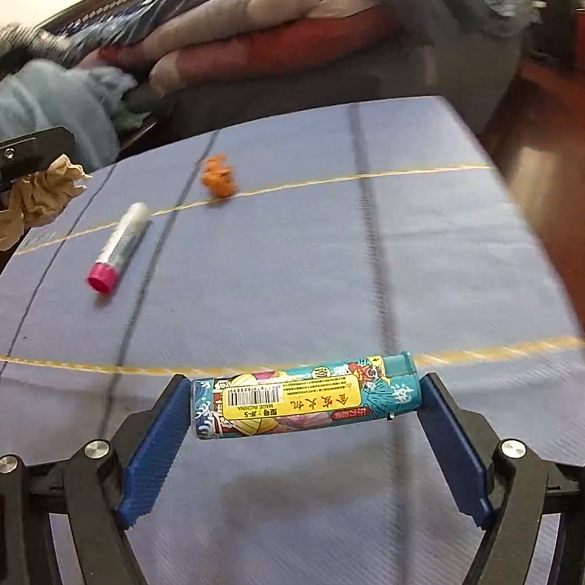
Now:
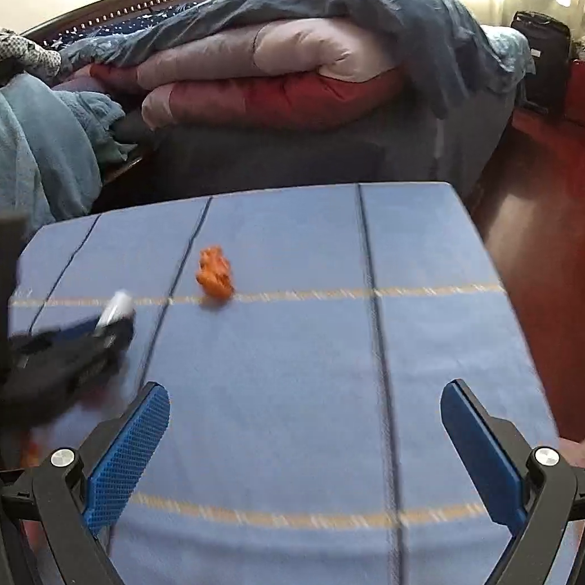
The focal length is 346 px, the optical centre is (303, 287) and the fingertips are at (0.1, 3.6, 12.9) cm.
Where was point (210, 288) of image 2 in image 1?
[214, 187]
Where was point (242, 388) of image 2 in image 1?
[241, 261]
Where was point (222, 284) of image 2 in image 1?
[224, 180]
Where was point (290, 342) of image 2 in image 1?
[286, 219]
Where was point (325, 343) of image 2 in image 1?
[318, 217]
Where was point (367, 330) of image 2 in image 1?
[358, 203]
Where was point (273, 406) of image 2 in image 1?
[268, 272]
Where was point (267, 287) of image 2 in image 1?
[267, 183]
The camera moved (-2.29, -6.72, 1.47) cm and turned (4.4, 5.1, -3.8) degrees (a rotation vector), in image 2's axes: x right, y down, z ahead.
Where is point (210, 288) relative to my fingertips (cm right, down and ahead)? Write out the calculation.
Same point in image 1: (214, 187)
Lens distortion: too large to triangulate
Depth ~ 25.2 cm
Right of the camera = (x - centre x) * depth / focal length = (210 - 303) * 25.2 / 346 = -6.8 cm
Down from the camera = (y - centre y) * depth / focal length = (288 - 287) * 25.2 / 346 = 0.1 cm
Offset = (right, down, depth) - fingertips = (-6.8, 0.1, 25.2) - (0.1, 3.6, 12.9) = (-6.9, -3.5, 12.3) cm
Would the fingertips close on that exact spot? no
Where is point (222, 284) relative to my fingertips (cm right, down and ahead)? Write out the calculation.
Same point in image 1: (224, 180)
Lens distortion: small
Corrected for the turn = (224, 180) rotated by (-4.4, -5.1, 3.8) degrees = (199, 200)
Parallax in y = 200 - 284 = -84 px
Pixels from centre = 200 - 287 = -87 px
Depth = (focal length * move down - pixels from centre * move ahead) / parallax = (346 * (-6.72) - (-87) * 1.47) / (-84) = (-2325.12 - (-127.89)) / (-84) = -2197.23 / (-84) = 26.2 cm
Right of the camera = (x - centre x) * depth / focal length = (222 - 303) * 26.2 / 346 = -6.1 cm
Down from the camera = (y - centre y) * depth / focal length = (284 - 287) * 26.2 / 346 = -0.2 cm
Offset = (right, down, depth) - fingertips = (-6.1, -0.2, 26.2) - (0.1, 3.6, 12.9) = (-6.2, -3.8, 13.3) cm
Would the fingertips close on that exact spot? no
